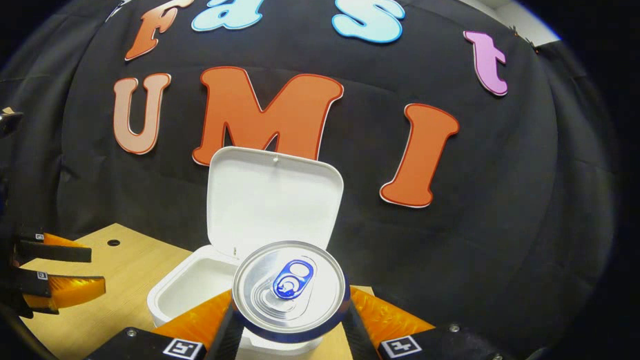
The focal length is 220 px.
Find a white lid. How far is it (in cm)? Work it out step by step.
Pixel: (273, 191)
Edges: (208, 198), (336, 215)
Span in pixels = √((336 − 208)² + (215 − 198)²) = 129 px
Actual span ≈ 18.9 cm
Distance from the camera = focal length × actual span / span in pixels = 220 × 18.9 / 129 = 32.2 cm
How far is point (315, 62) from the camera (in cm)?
40.7
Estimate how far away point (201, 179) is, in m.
0.582
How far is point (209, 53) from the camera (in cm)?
42.9
